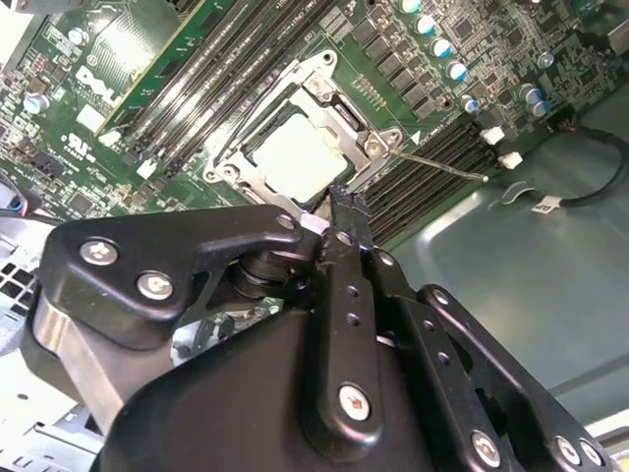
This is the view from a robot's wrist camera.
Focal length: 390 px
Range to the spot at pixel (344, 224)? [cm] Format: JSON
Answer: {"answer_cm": 13.5}
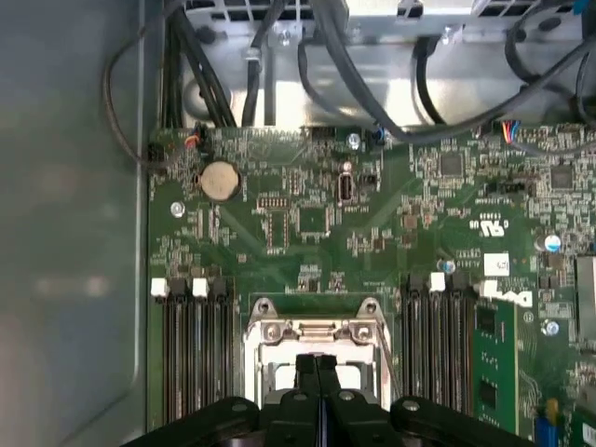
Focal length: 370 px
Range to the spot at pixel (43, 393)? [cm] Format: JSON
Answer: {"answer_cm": 12.2}
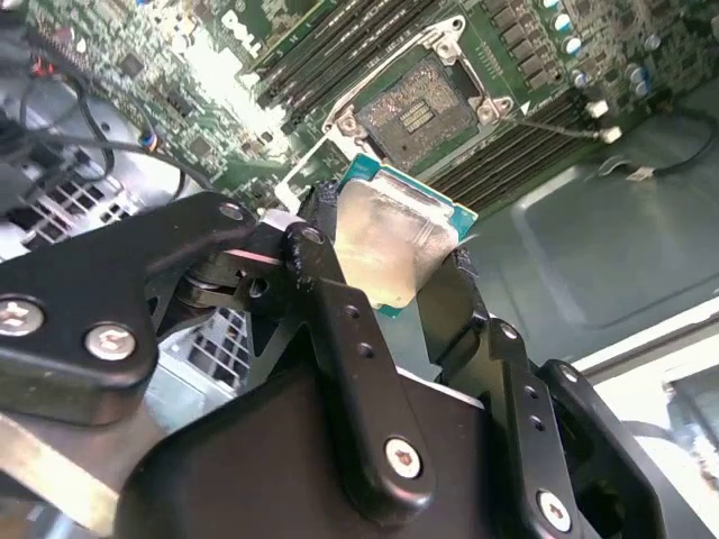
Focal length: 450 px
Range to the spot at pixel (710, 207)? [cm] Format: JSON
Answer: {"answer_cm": 21.1}
